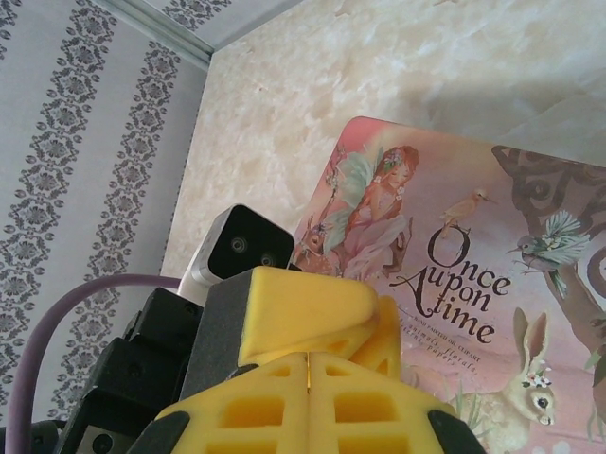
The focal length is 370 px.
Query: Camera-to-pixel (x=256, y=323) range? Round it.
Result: 10 cm
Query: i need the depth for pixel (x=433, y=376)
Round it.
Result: 22 cm
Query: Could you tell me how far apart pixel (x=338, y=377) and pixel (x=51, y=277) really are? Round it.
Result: 71 cm
